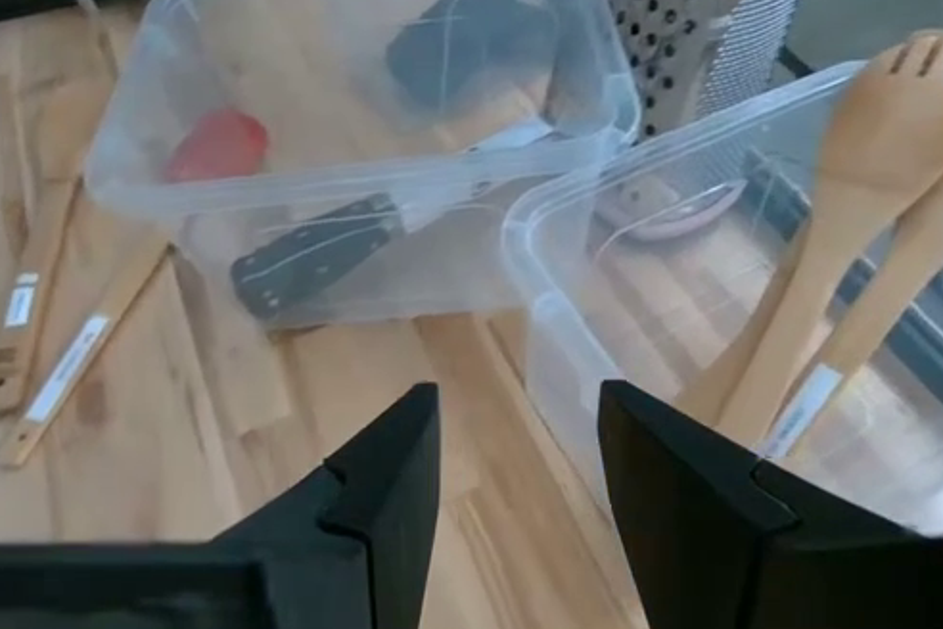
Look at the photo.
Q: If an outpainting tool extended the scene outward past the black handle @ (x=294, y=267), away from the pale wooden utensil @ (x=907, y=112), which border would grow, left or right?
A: left
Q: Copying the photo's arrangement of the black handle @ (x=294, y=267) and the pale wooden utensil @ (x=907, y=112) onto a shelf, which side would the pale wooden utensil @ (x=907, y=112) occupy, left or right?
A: right
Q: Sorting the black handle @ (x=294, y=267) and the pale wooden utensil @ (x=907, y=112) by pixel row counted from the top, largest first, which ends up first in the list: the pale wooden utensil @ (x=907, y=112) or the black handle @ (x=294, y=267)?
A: the black handle
